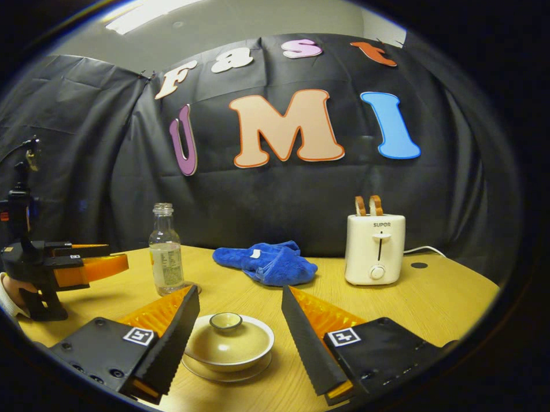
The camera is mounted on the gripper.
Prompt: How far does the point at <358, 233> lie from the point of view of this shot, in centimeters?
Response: About 36.9cm from the camera.

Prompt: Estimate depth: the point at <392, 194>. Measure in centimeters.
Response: 54.0cm.

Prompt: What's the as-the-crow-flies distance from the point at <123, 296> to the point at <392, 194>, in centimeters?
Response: I get 80.0cm.

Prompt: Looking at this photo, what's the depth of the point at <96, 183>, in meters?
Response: Its depth is about 0.635m.

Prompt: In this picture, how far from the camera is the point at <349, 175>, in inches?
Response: Its depth is about 23.1in.

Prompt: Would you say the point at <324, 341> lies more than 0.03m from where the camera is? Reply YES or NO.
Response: YES

